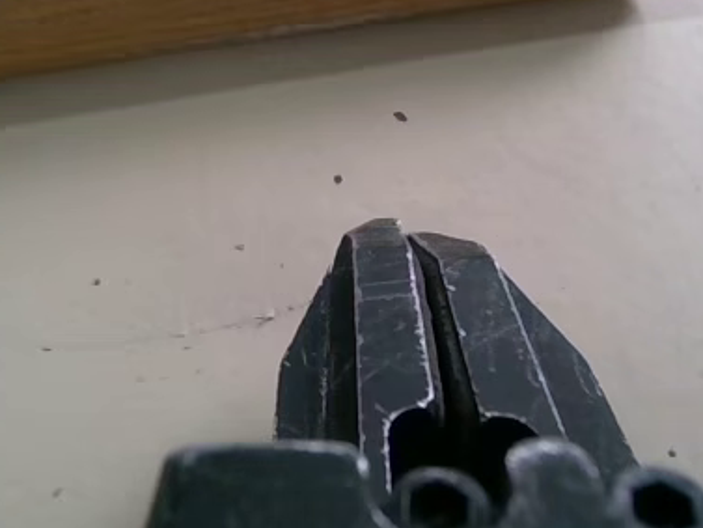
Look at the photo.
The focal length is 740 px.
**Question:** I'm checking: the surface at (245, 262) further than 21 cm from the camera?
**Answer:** no

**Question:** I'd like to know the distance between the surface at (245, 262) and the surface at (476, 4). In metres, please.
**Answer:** 0.075

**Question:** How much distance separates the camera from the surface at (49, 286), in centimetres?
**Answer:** 12.4

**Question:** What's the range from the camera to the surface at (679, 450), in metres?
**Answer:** 0.118

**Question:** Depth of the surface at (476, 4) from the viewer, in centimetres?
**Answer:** 15.4

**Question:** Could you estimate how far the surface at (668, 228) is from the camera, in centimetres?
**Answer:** 13.5

